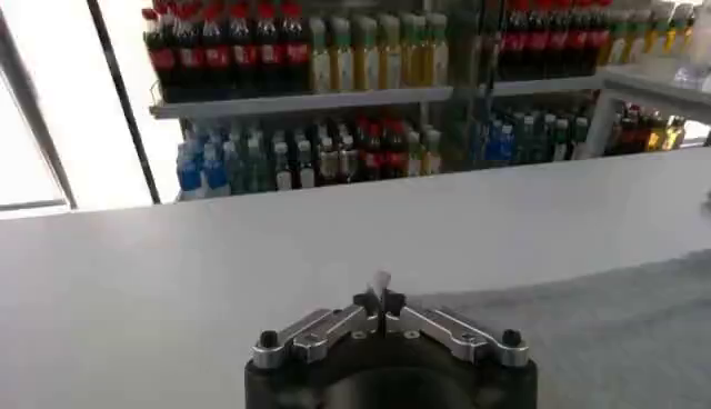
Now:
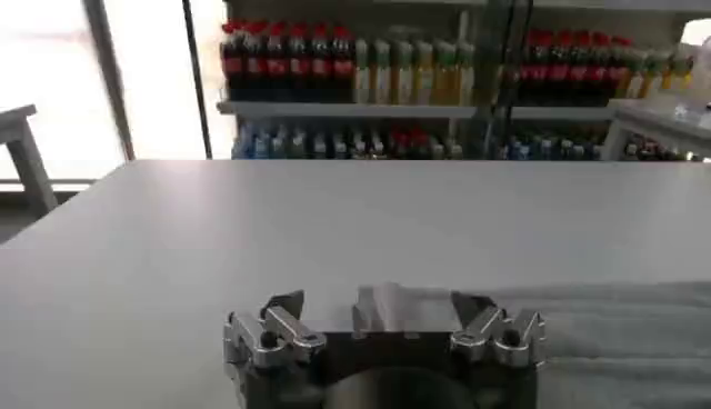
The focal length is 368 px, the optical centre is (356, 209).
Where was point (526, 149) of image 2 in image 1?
[508, 128]
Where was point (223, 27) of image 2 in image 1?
[145, 12]
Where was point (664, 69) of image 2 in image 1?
[646, 29]
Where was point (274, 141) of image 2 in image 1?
[226, 146]
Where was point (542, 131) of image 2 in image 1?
[524, 107]
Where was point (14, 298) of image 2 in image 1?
out of view
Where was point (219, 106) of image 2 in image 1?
[153, 110]
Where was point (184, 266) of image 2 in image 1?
out of view
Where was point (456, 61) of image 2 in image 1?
[426, 36]
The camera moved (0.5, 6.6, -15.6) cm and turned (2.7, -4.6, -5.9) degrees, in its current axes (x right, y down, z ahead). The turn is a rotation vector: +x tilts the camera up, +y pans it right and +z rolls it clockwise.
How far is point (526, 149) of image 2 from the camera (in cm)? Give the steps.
Same point in image 1: (508, 128)
Lens distortion: small
Corrected for the turn = (508, 128) rotated by (-2.7, 4.6, 5.9) degrees = (549, 161)
Disparity in x = 549 - 526 = 23 px
Pixels from centre = 549 - 356 = 193 px
Depth = (focal length * move right - pixels from centre * move ahead) / disparity = (368 * 0.5 - 193 * (-15.6)) / 23 = (184 - (-3010.8)) / 23 = 3194.8 / 23 = 138.9 cm
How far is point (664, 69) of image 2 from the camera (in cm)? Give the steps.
Same point in image 1: (646, 29)
Lens distortion: small
Corrected for the turn = (646, 29) rotated by (-2.7, 4.6, 5.9) degrees = (708, 72)
Disparity in x = 708 - 664 = 44 px
Pixels from centre = 708 - 356 = 352 px
Depth = (focal length * move right - pixels from centre * move ahead) / disparity = (368 * 0.5 - 352 * (-15.6)) / 44 = (184 - (-5491.2)) / 44 = 5675.2 / 44 = 129.0 cm
